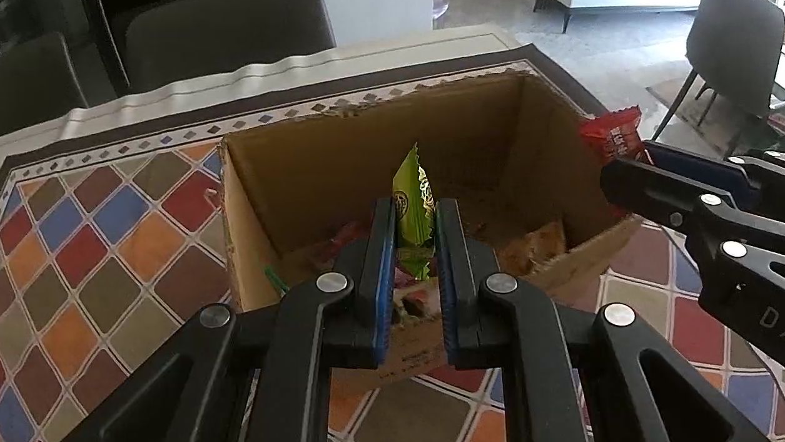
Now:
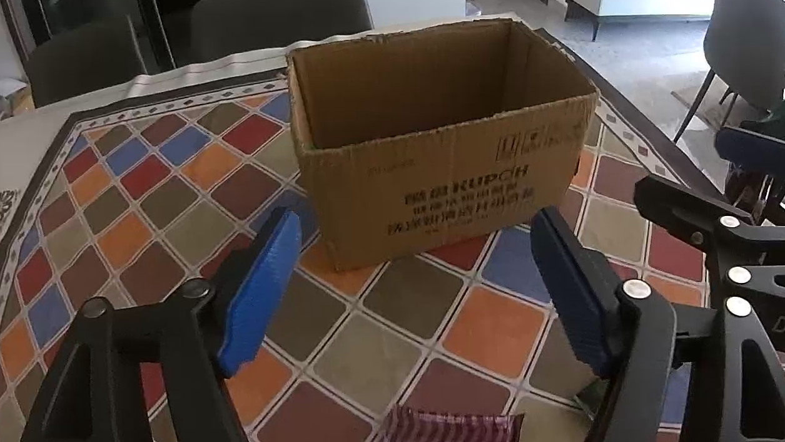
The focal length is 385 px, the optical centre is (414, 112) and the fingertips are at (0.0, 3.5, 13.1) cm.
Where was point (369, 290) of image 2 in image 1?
[358, 424]
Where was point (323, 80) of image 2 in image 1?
[270, 163]
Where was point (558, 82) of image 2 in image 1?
[580, 160]
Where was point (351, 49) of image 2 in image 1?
[307, 127]
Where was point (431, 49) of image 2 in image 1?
[412, 121]
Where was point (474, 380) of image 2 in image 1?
out of view
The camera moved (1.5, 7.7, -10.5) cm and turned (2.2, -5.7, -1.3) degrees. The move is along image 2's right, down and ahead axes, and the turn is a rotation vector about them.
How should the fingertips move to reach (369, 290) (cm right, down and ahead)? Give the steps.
Match in image 1: (358, 424)
Lens distortion: too large to triangulate
Depth: about 30.8 cm
Right of the camera: about -3.9 cm
Down from the camera: about 15.5 cm
Offset = (right, down, depth) - fingertips = (-3.9, 15.5, 30.8) - (0.0, 3.5, 13.1) = (-3.9, 12.0, 17.7) cm
If I closed now, would that point be between the fingertips? no
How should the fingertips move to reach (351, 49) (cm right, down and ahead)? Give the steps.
Match in image 1: (307, 127)
Lens distortion: small
With the camera's turn undone = (307, 127) rotated by (-2.2, 5.7, 1.3) degrees = (347, 139)
Shift in y = 139 - 49 = 90 px
Pixels from centre = 139 - 112 = 27 px
Depth = (focal length * move down - pixels from centre * move ahead) / shift = (385 * 7.7 - 27 * (-10.5)) / 90 = (2964.5 - (-283.5)) / 90 = 3248 / 90 = 36.1 cm
Right of the camera: about -6.0 cm
Down from the camera: about -6.0 cm
Offset = (right, down, depth) - fingertips = (-6.0, -6.0, 36.1) - (0.0, 3.5, 13.1) = (-6.0, -9.5, 23.0) cm
If I closed now, would that point be between the fingertips? no
